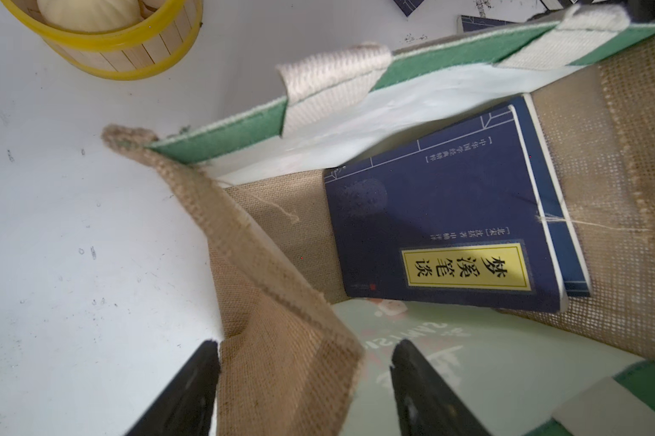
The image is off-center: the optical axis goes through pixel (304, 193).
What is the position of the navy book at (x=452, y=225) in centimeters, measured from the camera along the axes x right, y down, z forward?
(11.5, 2.5, 22.3)

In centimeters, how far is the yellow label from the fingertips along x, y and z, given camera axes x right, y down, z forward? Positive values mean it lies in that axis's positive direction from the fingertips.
(13.2, 0.1, 11.3)

